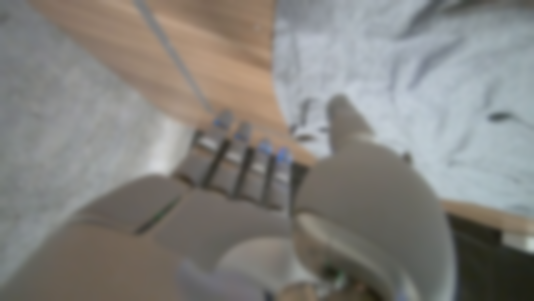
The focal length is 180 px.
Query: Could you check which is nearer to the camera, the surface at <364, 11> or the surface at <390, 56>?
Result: It looks like the surface at <364, 11> is nearer.
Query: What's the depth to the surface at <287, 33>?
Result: I'd say 175 mm.
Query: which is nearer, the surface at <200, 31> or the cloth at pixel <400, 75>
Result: That would be the cloth at pixel <400, 75>.
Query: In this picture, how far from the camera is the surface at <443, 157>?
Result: Close to 294 mm.
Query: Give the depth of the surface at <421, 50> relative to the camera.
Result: The depth is 148 mm.
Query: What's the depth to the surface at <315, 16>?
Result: Depth: 151 mm.
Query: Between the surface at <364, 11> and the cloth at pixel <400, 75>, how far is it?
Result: Approximately 76 mm.
